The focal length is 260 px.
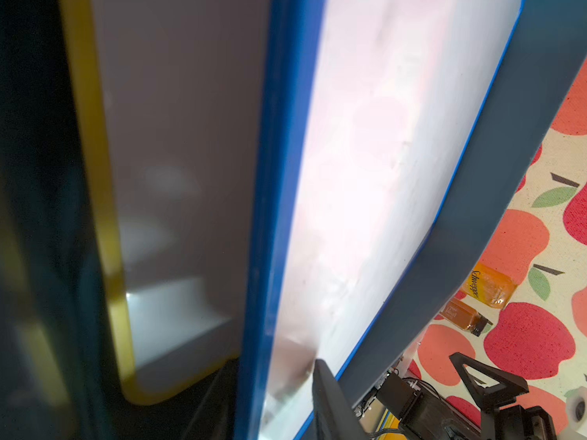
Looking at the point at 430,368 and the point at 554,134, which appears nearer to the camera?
the point at 554,134

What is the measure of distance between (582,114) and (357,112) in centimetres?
69.4

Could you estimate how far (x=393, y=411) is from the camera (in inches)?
20.37

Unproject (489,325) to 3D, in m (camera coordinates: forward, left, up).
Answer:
(0.682, -0.483, -0.245)

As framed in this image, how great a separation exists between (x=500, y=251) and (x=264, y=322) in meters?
0.75

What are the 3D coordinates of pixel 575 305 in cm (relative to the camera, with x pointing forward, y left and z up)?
(56.5, -56.4, -16.2)

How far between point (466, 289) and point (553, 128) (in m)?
0.33

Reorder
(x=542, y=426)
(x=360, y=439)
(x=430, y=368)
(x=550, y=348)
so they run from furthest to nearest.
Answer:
(x=430, y=368) → (x=550, y=348) → (x=542, y=426) → (x=360, y=439)

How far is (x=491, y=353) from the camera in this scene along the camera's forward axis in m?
0.69

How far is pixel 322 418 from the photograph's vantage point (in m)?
0.07

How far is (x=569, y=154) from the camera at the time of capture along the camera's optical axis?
0.53 m

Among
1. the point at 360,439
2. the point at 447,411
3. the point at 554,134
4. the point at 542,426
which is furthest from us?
the point at 554,134

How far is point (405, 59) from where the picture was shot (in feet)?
0.22

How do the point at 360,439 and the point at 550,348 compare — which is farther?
the point at 550,348

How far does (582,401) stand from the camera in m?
0.27

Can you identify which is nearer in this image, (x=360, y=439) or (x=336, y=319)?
(x=360, y=439)

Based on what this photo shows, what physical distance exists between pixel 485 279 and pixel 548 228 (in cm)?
18.1

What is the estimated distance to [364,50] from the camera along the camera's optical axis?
5.2 centimetres

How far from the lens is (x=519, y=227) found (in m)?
0.60

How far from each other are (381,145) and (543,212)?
0.69 metres

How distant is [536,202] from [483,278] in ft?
0.65

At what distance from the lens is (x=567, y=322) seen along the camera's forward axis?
0.58 metres

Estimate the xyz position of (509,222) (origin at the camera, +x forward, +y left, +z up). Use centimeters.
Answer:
(61.3, -47.4, -0.5)
